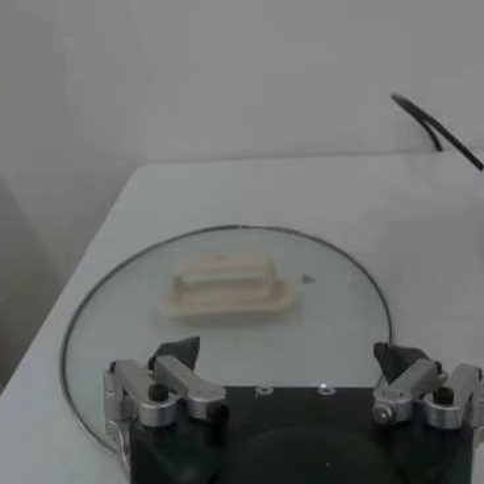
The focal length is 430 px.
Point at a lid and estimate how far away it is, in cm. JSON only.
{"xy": [255, 288], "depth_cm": 36.1}
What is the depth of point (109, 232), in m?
0.52
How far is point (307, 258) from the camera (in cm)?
44.3
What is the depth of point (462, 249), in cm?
45.1
